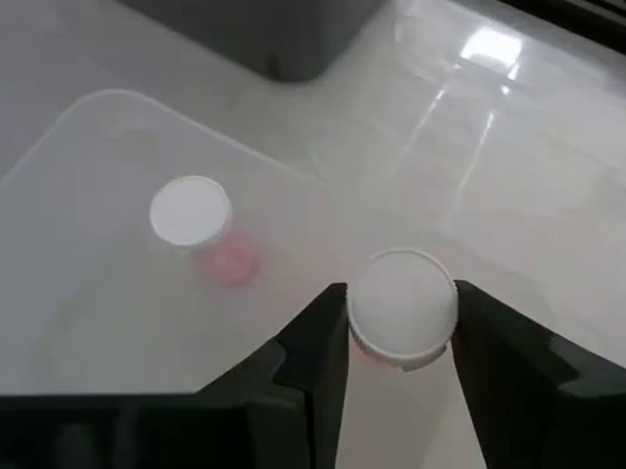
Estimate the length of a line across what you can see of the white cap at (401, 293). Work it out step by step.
True size ~ 2.7 cm
Edge pixels: (401, 249), (401, 368)
Size in pixels = 368 - 249 = 119 px
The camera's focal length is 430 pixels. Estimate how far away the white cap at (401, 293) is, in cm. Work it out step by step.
Depth = focal length * true size / size in pixels = 430 * 2.7 / 119 = 9.8 cm
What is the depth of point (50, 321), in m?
0.192
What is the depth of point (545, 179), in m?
0.227
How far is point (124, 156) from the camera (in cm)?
22.3
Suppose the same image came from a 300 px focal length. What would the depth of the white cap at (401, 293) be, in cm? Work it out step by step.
Depth = focal length * true size / size in pixels = 300 * 2.7 / 119 = 6.8 cm
